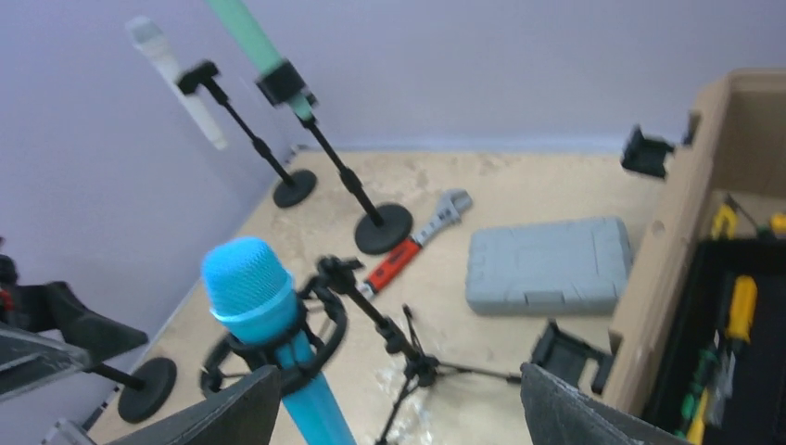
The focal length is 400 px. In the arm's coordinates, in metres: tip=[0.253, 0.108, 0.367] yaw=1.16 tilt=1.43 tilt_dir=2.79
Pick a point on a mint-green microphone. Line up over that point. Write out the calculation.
Mint-green microphone: at (383, 227)
Where the gripper would land: (528, 430)
Gap right in the image ~ -0.156 m
Gap up in the image ~ 0.275 m
Image right, in the arm's axes = (cos(yaw), sin(yaw)) = (cos(1.16), sin(1.16)) = (0.399, 0.917)
Image up, in the arm's axes = (-sin(yaw), cos(yaw)) = (-0.917, 0.399)
Move = gap right * image right + gap up * image up = -0.156 * (0.399, 0.917) + 0.275 * (-0.917, 0.399) = (-0.314, -0.033) m
Goal = tip + move = (0.253, 0.108) + (-0.314, -0.033) = (-0.061, 0.075) m
Length of the move = sqrt((-0.314)**2 + (-0.033)**2) = 0.316 m
Already lined up (within 0.02 m)? 0.316 >= 0.02, so no
